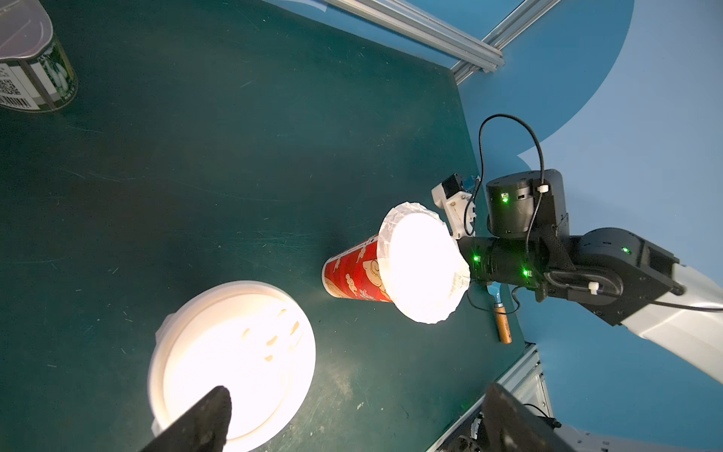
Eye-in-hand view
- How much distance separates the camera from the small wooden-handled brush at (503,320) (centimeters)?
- Somewhere near 57.1 cm.
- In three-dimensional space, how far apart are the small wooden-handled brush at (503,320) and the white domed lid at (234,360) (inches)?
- It comes to 23.4 in.
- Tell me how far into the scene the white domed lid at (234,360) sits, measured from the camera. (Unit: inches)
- 5.5 in from the camera.
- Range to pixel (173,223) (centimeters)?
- I'd say 27.8 cm.
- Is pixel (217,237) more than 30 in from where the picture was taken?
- no
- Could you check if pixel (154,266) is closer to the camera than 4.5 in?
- no
